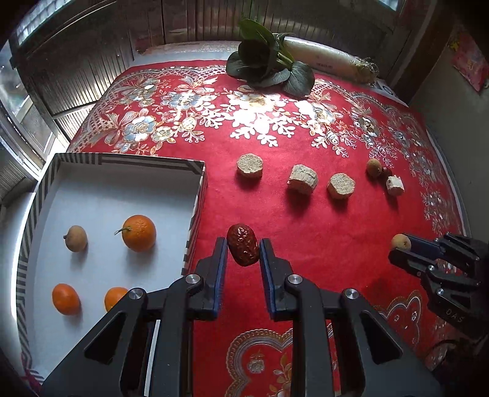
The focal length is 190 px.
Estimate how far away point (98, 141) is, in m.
0.207
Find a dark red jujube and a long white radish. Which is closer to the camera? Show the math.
Dark red jujube: at (243, 248), depth ~ 11.5 cm
Long white radish: at (326, 58), depth ~ 30.5 cm
Depths: 11.5 < 30.5
Answer: dark red jujube
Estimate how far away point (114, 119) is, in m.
0.223
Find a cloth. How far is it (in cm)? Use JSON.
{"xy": [306, 231], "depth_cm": 18.2}
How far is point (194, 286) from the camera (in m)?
0.074
